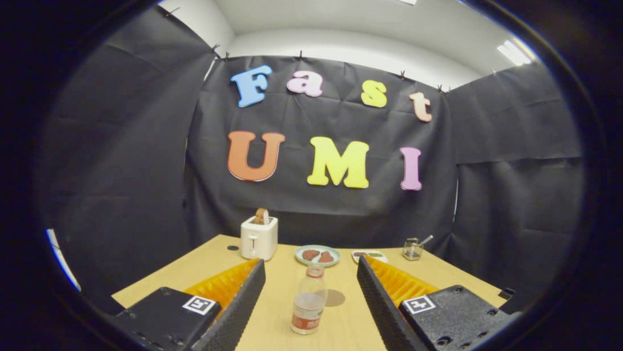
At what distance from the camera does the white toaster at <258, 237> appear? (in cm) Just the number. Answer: 64.4
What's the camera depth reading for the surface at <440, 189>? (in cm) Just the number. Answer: 108.9
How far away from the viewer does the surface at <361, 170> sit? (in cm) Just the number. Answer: 104.3
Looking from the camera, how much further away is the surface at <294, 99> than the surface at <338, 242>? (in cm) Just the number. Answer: 14.4
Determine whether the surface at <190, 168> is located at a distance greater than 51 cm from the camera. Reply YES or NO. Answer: YES
